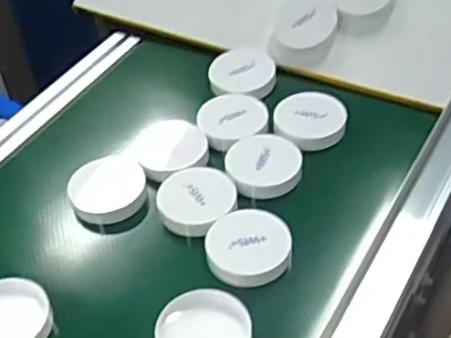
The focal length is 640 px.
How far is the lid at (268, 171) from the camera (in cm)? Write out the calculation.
Endpoints: (224, 165), (302, 165)
Actual span ~ 8.1 cm
Span in pixels = 302 - 224 = 78 px
Distance from the camera = focal length * actual span / span in pixels = 640 * 8.1 / 78 = 66.5 cm
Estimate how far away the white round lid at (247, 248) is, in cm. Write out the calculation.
Endpoints: (204, 248), (292, 248)
Actual span ~ 8.0 cm
Span in pixels = 292 - 204 = 88 px
Distance from the camera = focal length * actual span / span in pixels = 640 * 8.0 / 88 = 58.2 cm
